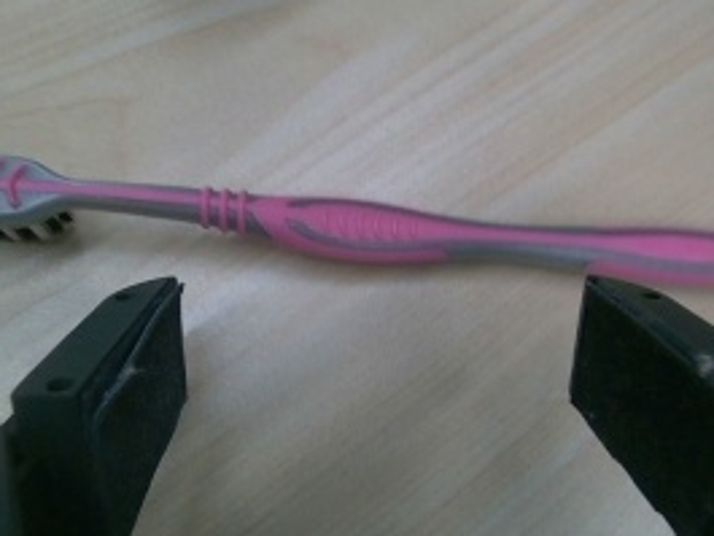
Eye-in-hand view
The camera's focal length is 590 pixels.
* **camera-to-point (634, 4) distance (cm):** 16.5
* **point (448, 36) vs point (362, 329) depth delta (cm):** 2.6
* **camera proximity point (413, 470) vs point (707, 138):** point (413, 470)
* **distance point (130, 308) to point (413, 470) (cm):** 6.7
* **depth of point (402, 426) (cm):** 12.0
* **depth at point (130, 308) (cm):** 8.0
